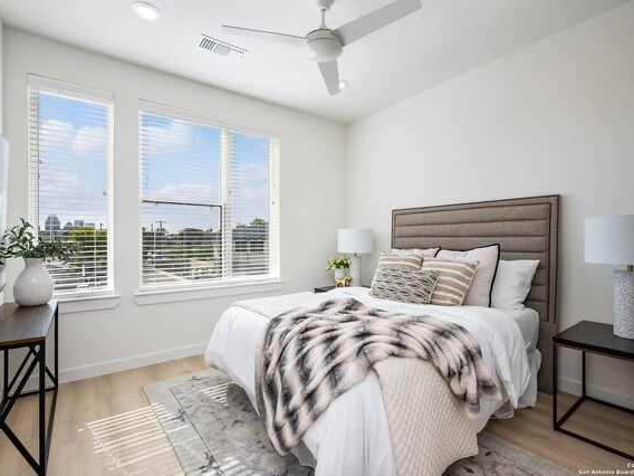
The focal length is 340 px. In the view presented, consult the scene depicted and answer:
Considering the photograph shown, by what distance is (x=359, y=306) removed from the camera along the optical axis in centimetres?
224

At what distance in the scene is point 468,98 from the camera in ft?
11.0

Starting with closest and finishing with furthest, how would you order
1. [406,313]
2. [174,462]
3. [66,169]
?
[174,462] < [406,313] < [66,169]

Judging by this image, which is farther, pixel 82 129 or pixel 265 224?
pixel 265 224

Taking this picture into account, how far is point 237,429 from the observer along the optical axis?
85.6 inches

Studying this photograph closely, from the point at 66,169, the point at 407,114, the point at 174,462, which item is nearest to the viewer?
the point at 174,462

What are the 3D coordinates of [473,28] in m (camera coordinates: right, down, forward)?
(1.22, -1.62, 2.63)

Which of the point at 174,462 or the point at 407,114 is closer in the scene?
the point at 174,462

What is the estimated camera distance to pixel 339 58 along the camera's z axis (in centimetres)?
310

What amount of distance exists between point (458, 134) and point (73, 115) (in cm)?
361

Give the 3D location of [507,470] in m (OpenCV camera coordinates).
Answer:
(1.00, 1.23, 1.78)

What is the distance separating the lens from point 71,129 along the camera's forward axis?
2.97m

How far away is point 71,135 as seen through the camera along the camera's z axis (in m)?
2.97

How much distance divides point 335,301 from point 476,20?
2324 mm

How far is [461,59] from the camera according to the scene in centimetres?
311

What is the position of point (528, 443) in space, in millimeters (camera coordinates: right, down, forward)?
(1277, 1236, 2044)

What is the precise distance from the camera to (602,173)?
252 centimetres

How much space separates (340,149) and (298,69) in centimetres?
168

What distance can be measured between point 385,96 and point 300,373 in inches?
132

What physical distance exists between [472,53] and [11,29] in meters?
3.80

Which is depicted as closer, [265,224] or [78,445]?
[78,445]

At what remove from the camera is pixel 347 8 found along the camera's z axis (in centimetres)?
241

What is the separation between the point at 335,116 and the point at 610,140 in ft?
9.76
